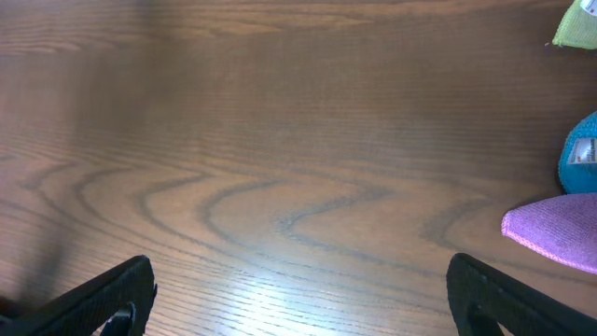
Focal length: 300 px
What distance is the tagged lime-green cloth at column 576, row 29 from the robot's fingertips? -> The tagged lime-green cloth at column 576, row 29 is 12.0 inches away.
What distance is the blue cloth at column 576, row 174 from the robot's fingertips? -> The blue cloth at column 576, row 174 is 10.0 inches away.
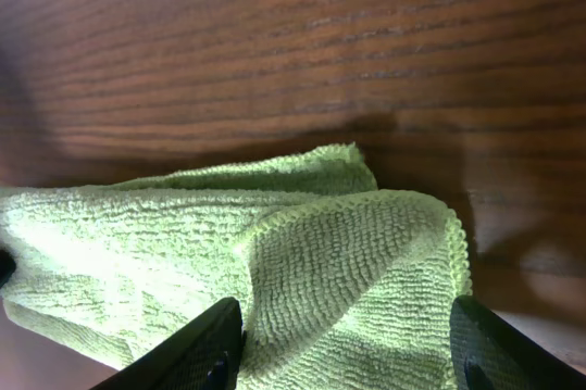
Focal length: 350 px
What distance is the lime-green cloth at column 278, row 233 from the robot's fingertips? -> The lime-green cloth at column 278, row 233 is 1.2 inches away.
